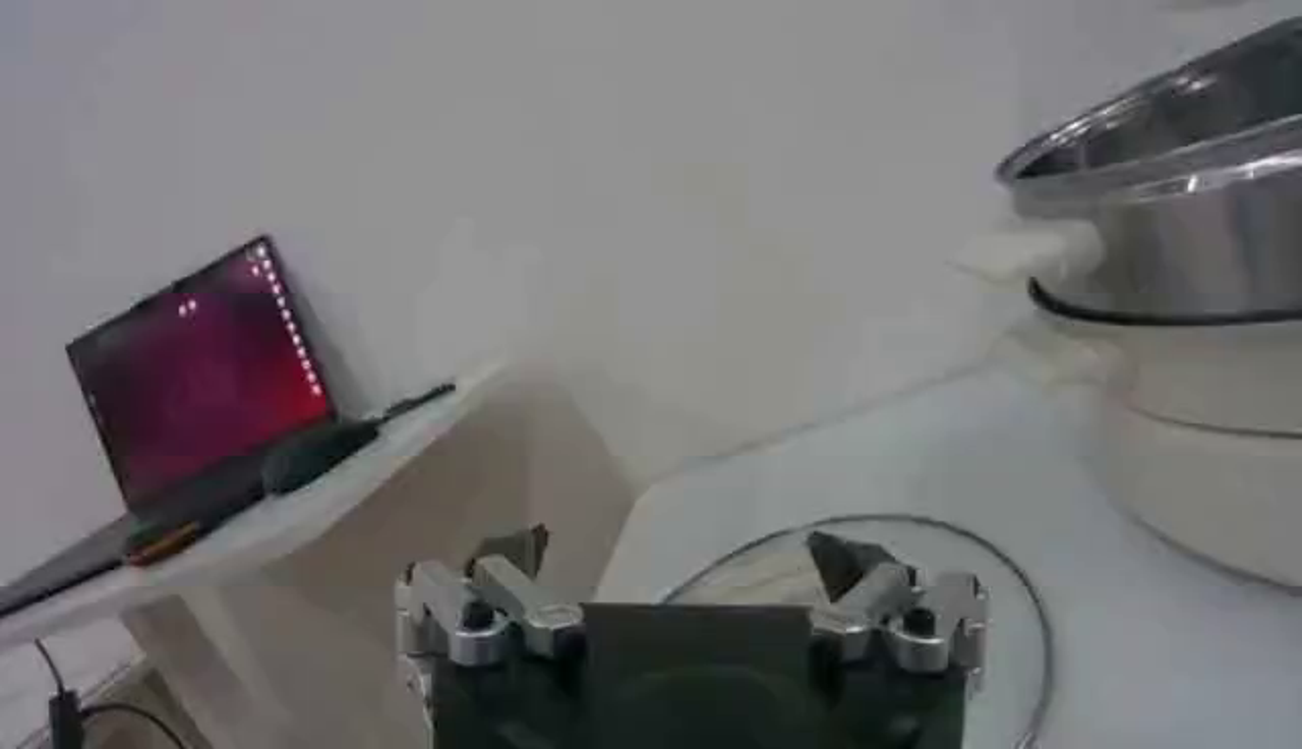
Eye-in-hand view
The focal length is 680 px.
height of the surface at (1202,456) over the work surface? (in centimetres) 7.7 centimetres
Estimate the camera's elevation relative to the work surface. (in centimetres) 28.4 centimetres
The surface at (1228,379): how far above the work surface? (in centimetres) 12.1 centimetres
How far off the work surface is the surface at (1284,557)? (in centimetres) 3.0 centimetres
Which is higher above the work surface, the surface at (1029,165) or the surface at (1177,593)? The surface at (1029,165)
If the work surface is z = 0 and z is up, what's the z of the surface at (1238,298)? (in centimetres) 15.9 centimetres
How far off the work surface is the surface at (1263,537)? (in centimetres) 3.8 centimetres
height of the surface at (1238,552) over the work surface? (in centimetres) 2.6 centimetres
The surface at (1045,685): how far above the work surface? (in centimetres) 0.0 centimetres
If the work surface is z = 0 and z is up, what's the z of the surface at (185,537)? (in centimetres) 20.5 centimetres
